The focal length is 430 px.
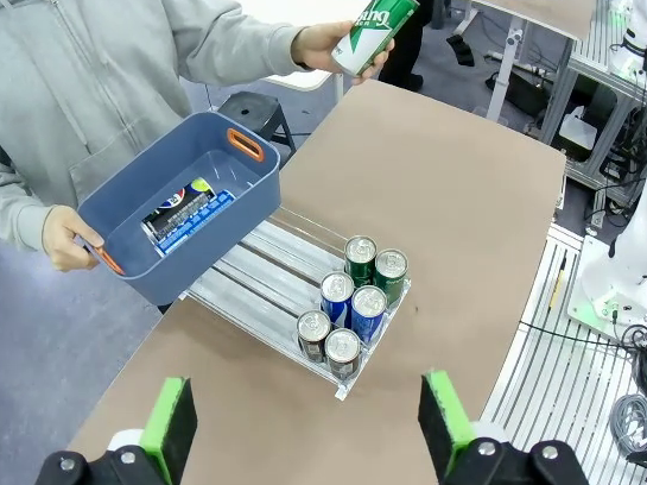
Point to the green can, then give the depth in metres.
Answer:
(376, 27), 0.501 metres

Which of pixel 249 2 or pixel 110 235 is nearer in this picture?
pixel 110 235

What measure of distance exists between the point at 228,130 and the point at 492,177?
0.60 meters

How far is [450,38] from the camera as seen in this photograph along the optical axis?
260.7cm

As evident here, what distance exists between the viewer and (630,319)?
817mm

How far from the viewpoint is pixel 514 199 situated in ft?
2.92

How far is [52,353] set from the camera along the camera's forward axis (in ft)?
5.39

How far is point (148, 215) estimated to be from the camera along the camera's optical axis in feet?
2.12

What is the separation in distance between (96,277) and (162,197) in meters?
1.45

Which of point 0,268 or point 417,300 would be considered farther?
point 0,268

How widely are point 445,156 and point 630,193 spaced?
1.54 metres

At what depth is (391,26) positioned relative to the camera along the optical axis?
498 mm

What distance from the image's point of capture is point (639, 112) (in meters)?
1.94

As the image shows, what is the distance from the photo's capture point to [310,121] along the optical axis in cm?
235.2

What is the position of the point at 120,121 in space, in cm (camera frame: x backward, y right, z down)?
(-66.2, -34.9, -21.0)

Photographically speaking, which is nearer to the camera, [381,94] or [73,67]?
[73,67]

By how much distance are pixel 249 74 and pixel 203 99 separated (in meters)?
1.95

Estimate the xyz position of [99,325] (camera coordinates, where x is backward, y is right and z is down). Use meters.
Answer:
(-1.723, -1.013, 0.372)
